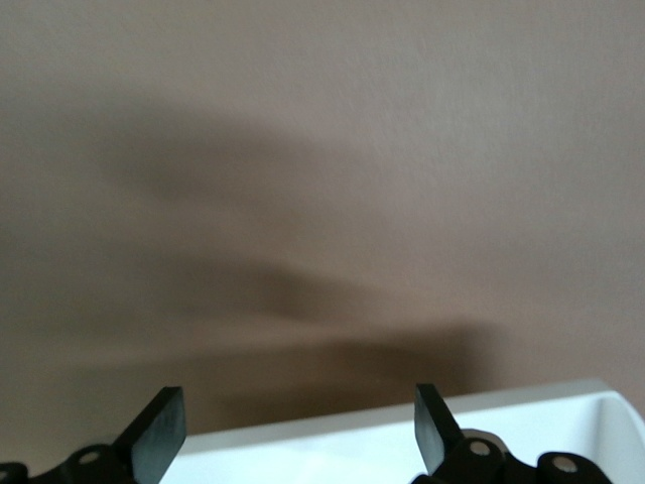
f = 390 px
- What is the depth value of point column 338, row 111?
- Approx. 0.205 m
- What depth would a depth sensor at the camera report for point column 167, row 379?
- Approx. 0.251 m
- How far off is point column 260, row 55 from point column 164, row 385?
- Approx. 0.208 m
- Need depth of point column 164, row 385 from the camera.
- Approx. 0.253 m
- Has point column 150, row 408 got more than 0.061 m of space between it and the camera? Write 1 for yes and 0 for no.
- 1
- Camera distance of point column 337, row 144?
- Approx. 0.210 m
